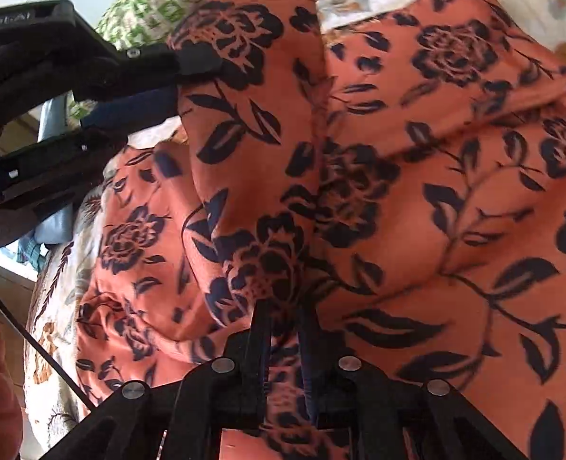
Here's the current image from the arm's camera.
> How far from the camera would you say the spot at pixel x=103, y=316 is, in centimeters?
22.4 cm
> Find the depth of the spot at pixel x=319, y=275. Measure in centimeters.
15.6 cm
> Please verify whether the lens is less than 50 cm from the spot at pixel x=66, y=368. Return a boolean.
true
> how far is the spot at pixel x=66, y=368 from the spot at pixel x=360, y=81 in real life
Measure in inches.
18.2 in
